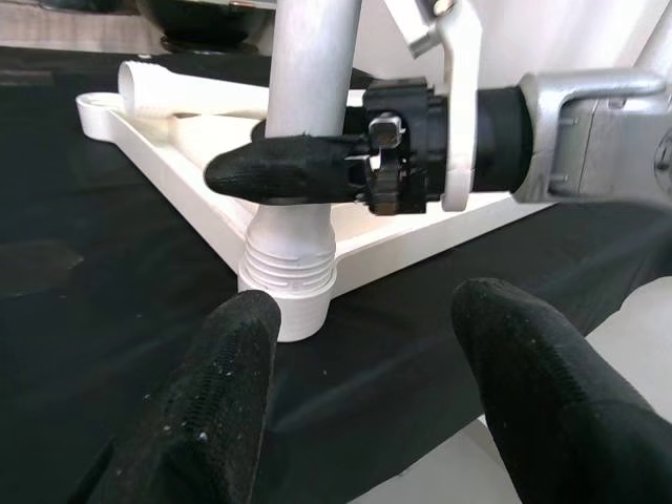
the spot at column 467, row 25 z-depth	157 mm
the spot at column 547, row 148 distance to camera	172 mm
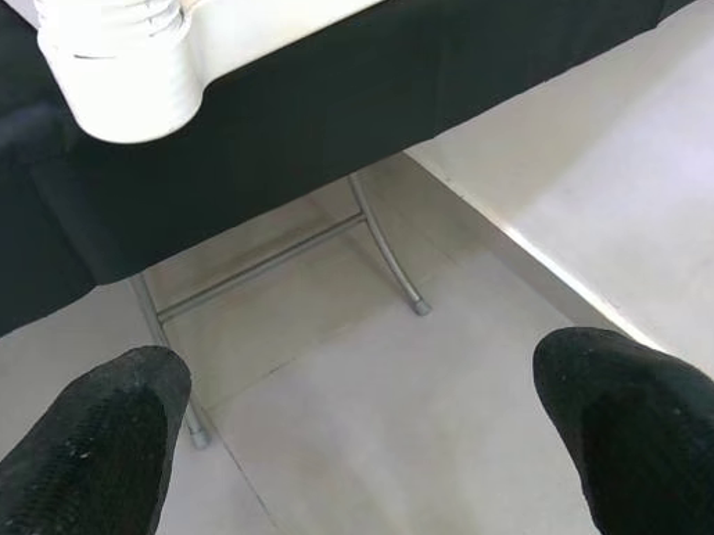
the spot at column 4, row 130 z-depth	246 mm
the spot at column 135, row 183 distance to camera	287 mm
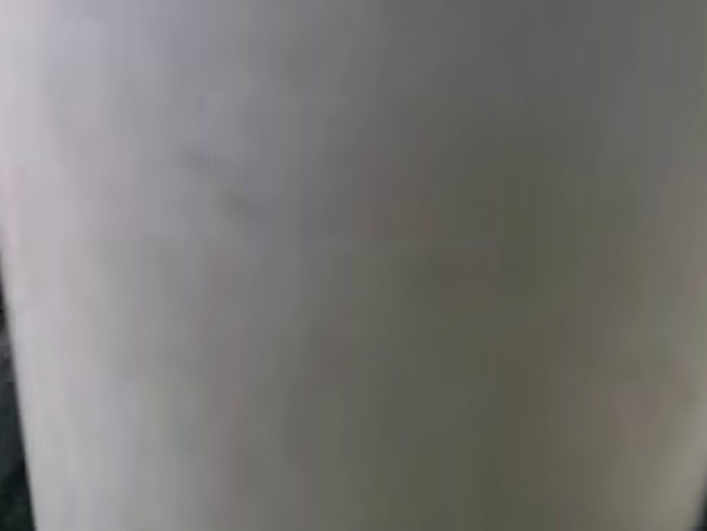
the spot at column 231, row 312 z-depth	53 mm
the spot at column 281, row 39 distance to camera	47 mm
